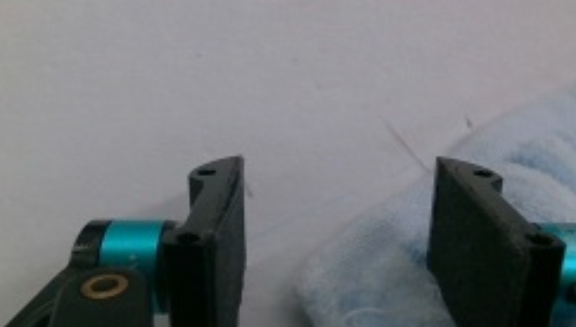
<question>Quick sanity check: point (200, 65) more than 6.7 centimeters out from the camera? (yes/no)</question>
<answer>yes</answer>
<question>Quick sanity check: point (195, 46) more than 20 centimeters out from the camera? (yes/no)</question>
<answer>no</answer>
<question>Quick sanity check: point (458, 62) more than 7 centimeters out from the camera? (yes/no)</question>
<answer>yes</answer>
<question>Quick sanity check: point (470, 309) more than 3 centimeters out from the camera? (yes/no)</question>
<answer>yes</answer>
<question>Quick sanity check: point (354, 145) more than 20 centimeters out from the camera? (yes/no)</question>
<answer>no</answer>
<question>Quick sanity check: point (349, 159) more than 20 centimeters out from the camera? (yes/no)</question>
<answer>no</answer>
